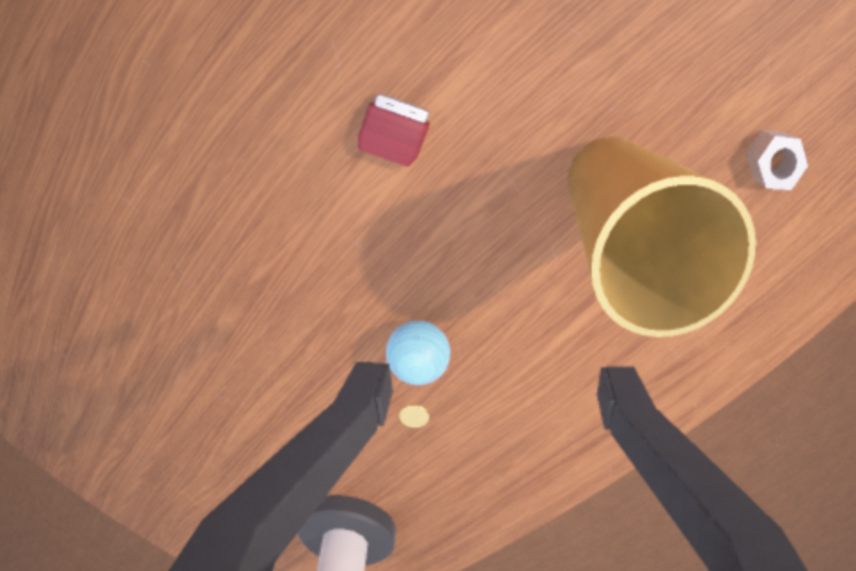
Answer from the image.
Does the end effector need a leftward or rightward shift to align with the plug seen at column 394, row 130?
left
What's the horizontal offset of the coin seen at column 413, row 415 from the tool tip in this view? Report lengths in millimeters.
left by 61 mm
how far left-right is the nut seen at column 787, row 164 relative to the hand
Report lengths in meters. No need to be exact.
right by 0.18 m
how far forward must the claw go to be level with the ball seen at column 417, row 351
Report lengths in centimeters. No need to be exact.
approximately 14 cm
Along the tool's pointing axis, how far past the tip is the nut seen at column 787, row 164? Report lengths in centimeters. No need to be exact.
approximately 18 cm
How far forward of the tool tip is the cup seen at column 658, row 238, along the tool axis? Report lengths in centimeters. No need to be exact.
approximately 14 cm
